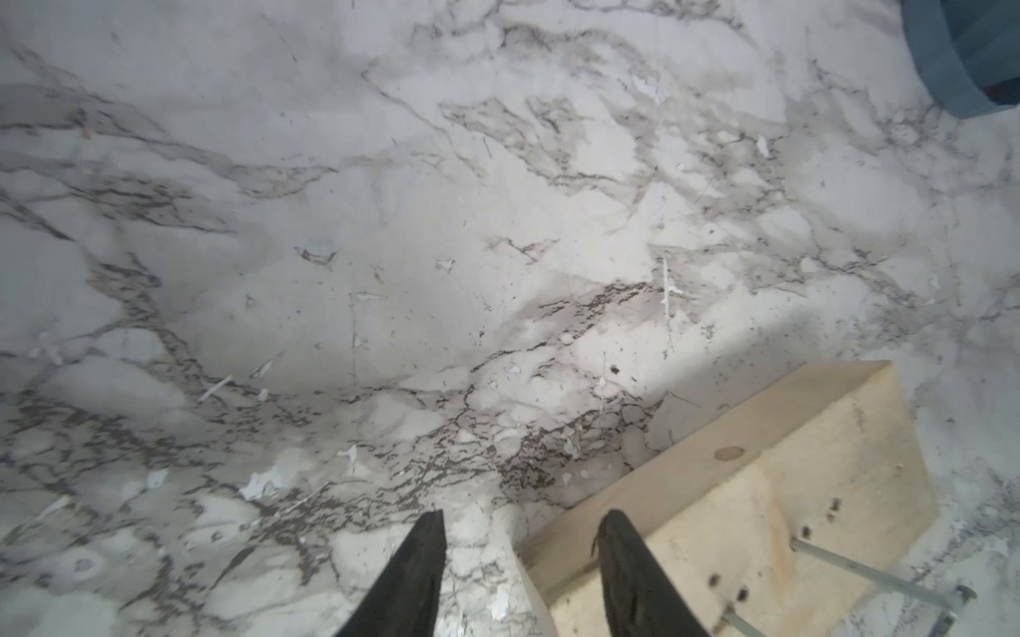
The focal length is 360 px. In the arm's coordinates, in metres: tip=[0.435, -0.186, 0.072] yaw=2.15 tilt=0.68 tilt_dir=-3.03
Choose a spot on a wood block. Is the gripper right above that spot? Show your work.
Wood block: at (809, 456)
Spot straight below the gripper: (469, 472)
Offset right in the image ≈ 0.138 m
Offset up in the image ≈ 0.004 m
Image right, in the arm's axes = (cos(yaw), sin(yaw)) = (cos(2.15), sin(2.15)) = (-0.547, 0.837)
Image up, in the arm's axes = (-sin(yaw), cos(yaw)) = (-0.837, -0.547)
Move = offset right × image right + offset up × image up = 0.138 × (-0.547, 0.837) + 0.004 × (-0.837, -0.547) = (-0.079, 0.113) m
New position = tip + move = (0.435, -0.186) + (-0.079, 0.113) = (0.356, -0.073) m
Length of the move = √((-0.079)² + 0.113²) = 0.138 m
Lined up (within 0.02 m)? 0.138 ≥ 0.02, so no
